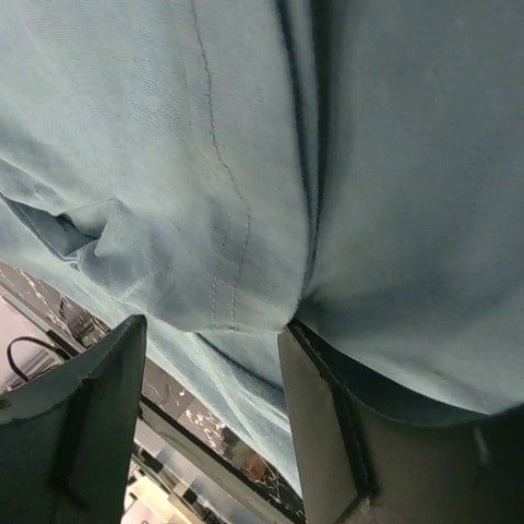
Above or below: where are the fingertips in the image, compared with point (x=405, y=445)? above
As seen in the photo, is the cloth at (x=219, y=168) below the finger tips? no
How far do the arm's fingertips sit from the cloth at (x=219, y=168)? 0.057 metres
